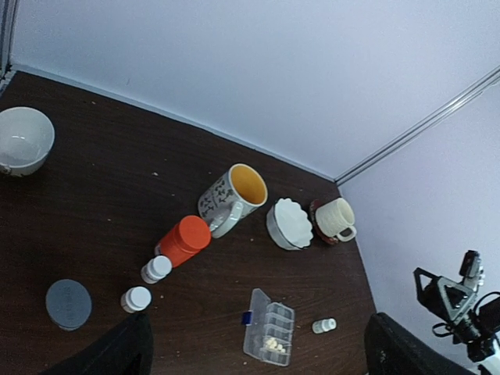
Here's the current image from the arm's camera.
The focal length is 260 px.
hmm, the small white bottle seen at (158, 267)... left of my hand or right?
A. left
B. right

A.

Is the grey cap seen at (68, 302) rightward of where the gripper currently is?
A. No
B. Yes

A.

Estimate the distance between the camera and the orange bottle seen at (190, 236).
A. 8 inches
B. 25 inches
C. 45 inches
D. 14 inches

D.

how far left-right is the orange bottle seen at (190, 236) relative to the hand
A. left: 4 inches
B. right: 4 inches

A.

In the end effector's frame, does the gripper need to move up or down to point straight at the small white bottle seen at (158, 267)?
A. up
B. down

B.

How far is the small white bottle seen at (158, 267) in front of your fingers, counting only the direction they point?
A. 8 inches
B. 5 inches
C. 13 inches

A.

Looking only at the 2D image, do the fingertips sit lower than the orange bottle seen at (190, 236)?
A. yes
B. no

A.

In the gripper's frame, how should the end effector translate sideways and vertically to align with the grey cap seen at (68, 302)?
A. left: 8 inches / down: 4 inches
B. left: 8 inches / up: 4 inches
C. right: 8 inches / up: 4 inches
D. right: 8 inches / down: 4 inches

A.

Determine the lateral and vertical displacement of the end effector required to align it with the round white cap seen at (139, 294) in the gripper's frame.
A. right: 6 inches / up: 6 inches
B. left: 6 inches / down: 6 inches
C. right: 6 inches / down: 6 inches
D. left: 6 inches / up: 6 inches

B.

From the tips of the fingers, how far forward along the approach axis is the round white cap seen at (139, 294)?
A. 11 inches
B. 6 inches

B.

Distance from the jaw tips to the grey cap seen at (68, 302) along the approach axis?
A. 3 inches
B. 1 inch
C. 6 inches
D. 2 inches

A.

